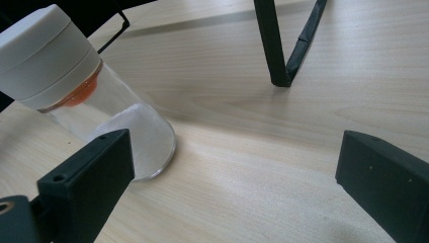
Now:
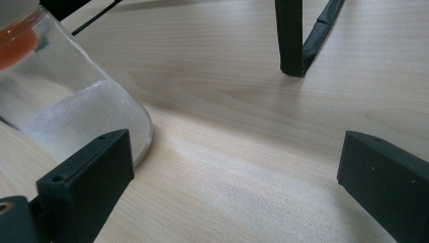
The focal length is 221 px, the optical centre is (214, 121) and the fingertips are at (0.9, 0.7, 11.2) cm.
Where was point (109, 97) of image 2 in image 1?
[145, 116]
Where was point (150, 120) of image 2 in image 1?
[173, 131]
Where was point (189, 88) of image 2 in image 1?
[200, 102]
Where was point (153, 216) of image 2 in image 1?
[184, 201]
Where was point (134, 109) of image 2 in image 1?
[162, 124]
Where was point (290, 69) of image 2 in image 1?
[278, 81]
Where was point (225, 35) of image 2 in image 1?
[223, 55]
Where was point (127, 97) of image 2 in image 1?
[157, 115]
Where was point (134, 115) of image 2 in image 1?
[162, 128]
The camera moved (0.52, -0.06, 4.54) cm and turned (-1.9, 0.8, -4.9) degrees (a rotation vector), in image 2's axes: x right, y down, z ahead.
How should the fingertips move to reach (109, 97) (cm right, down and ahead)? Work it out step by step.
Match in image 1: (145, 116)
Lens distortion: small
With the camera's turn undone = (145, 116) rotated by (1.9, -0.8, 4.9) degrees = (142, 103)
Parallax in x = 142 - 109 = 33 px
Pixels from centre = 142 - 214 = -72 px
Depth = (focal length × move right - pixels from centre × move ahead) / parallax = (221 × 0.52 - (-72) × 4.54) / 33 = (114.92 - (-326.88)) / 33 = 441.8 / 33 = 13.4 cm
Right of the camera = (x - centre x) × depth / focal length = (109 - 214) × 13.4 / 221 = -6.4 cm
Down from the camera = (y - centre y) × depth / focal length = (97 - 121) × 13.4 / 221 = -1.5 cm
From the fingertips = (right, down, depth) - fingertips = (-6.4, -1.5, 13.4) - (0.9, 0.7, 11.2) = (-7.3, -2.2, 2.2) cm
Is that point where the fingertips would close? no
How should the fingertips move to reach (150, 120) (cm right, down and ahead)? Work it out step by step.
Match in image 1: (173, 131)
Lens distortion: small
With the camera's turn undone = (173, 131) rotated by (1.9, -0.8, 4.9) degrees = (169, 120)
Parallax in x = 169 - 150 = 19 px
Pixels from centre = 169 - 214 = -45 px
Depth = (focal length × move right - pixels from centre × move ahead) / parallax = (221 × 0.52 - (-45) × 4.54) / 19 = (114.92 - (-204.3)) / 19 = 319.22 / 19 = 16.8 cm
Right of the camera = (x - centre x) × depth / focal length = (150 - 214) × 16.8 / 221 = -4.9 cm
Down from the camera = (y - centre y) × depth / focal length = (120 - 121) × 16.8 / 221 = -0.1 cm
From the fingertips = (right, down, depth) - fingertips = (-4.9, -0.1, 16.8) - (0.9, 0.7, 11.2) = (-5.8, -0.8, 5.6) cm
Is that point where the fingertips would close? no
